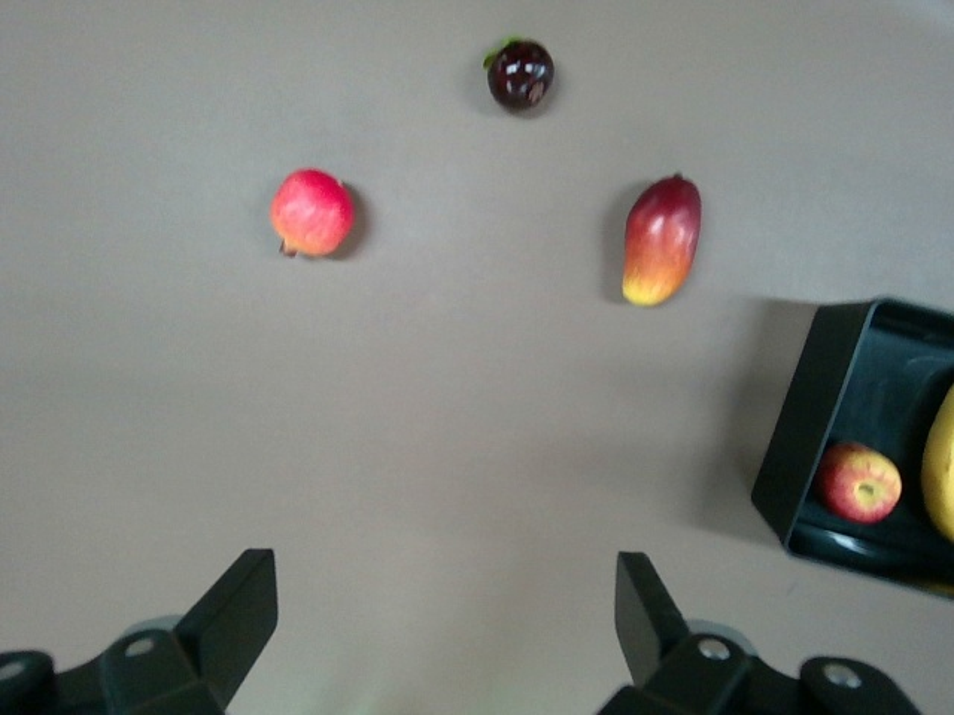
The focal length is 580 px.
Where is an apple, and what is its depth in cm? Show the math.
Location: (859, 481)
Endpoints: (841, 517), (874, 452)
Apparent size = √((874 - 841)² + (517 - 452)²) = 73 px
Physical size ≈ 6.8 cm
Depth = focal length · physical size / apparent size = 580 · 6.8 / 73 = 54.0 cm
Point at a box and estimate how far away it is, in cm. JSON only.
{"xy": [813, 423], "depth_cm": 52.0}
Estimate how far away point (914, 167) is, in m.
0.552
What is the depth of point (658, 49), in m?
0.549
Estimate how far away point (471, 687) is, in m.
0.663
